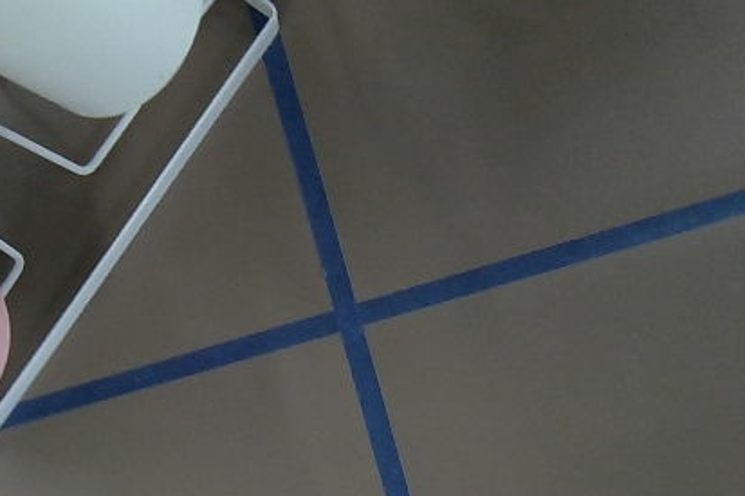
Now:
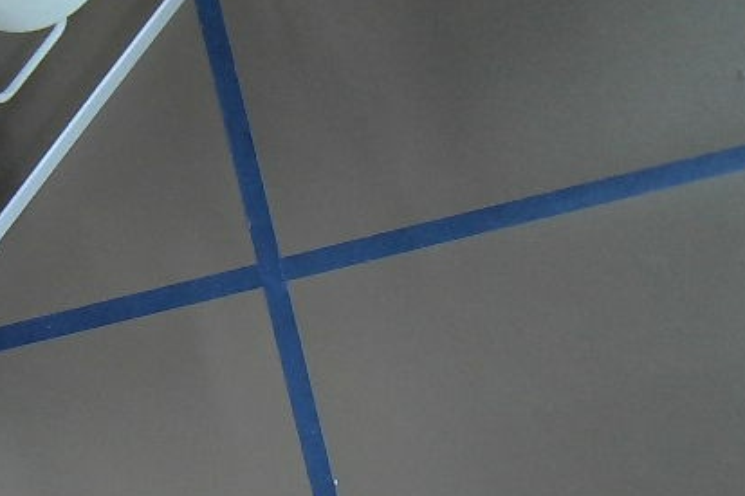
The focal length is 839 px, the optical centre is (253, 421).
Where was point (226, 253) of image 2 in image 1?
[303, 301]
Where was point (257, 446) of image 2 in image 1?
[339, 487]
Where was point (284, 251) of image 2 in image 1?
[359, 297]
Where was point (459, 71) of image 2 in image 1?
[526, 111]
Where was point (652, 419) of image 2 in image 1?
[742, 448]
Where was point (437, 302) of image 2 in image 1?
[514, 339]
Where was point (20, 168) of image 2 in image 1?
[106, 232]
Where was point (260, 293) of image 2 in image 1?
[338, 338]
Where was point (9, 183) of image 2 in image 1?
[97, 246]
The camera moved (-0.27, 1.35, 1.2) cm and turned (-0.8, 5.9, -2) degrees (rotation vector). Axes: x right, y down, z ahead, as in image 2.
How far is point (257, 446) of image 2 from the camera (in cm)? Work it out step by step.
In image 1: (339, 487)
Lens distortion: small
Without the rotation = (339, 487) rotated by (0.8, -5.9, 2) degrees = (250, 476)
Disparity in y = 476 - 446 = 30 px
Pixels from centre = 476 - 421 = 55 px
Depth = (focal length * move down - pixels from centre * move ahead) / disparity = (839 * 1.35 - 55 * 1.2) / 30 = (1132.65 - 66) / 30 = 1066.65 / 30 = 35.6 cm
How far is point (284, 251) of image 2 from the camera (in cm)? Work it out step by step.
In image 1: (359, 297)
Lens distortion: small
Without the rotation = (359, 297) rotated by (0.8, -5.9, 2) degrees = (277, 288)
Disparity in y = 288 - 251 = 37 px
Pixels from centre = 288 - 421 = -133 px
Depth = (focal length * move down - pixels from centre * move ahead) / disparity = (839 * 1.35 - (-133) * 1.2) / 37 = (1132.65 - (-159.6)) / 37 = 1292.25 / 37 = 34.9 cm
